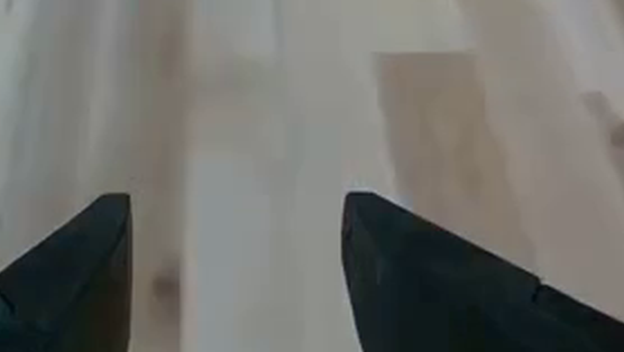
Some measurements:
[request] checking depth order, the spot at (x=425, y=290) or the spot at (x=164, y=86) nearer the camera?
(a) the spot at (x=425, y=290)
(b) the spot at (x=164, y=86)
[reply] a
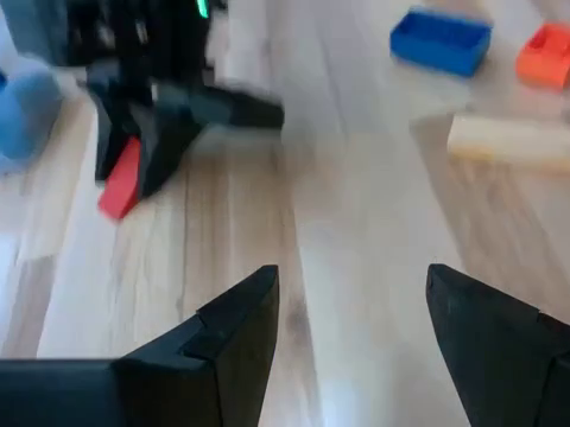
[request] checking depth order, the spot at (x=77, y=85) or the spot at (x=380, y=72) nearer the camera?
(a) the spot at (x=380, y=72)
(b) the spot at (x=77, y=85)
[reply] a
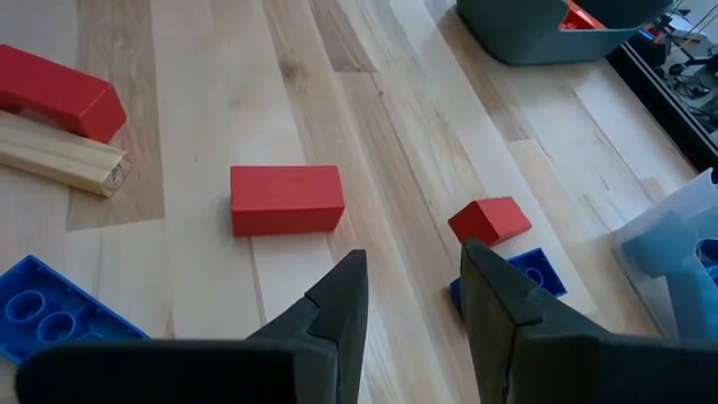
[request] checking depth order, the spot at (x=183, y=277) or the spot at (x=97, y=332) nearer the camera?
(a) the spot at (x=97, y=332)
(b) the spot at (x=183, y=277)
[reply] a
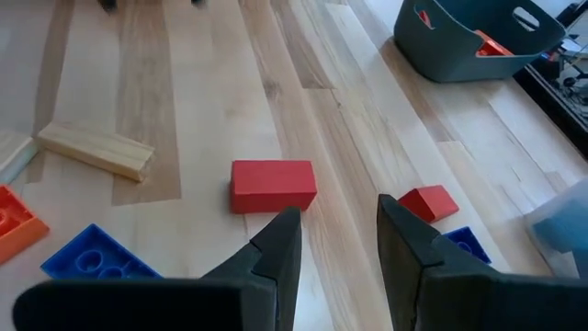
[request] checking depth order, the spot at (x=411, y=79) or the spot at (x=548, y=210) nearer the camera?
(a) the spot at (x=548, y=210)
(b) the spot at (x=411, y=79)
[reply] a
